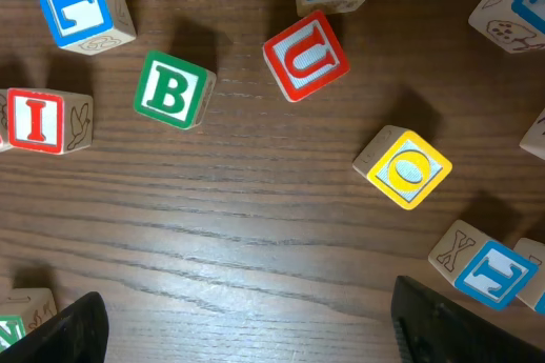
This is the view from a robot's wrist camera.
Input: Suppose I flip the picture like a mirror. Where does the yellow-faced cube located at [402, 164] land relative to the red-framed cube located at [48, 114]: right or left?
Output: Left.
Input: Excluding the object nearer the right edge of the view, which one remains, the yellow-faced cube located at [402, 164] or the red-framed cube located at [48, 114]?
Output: The red-framed cube.
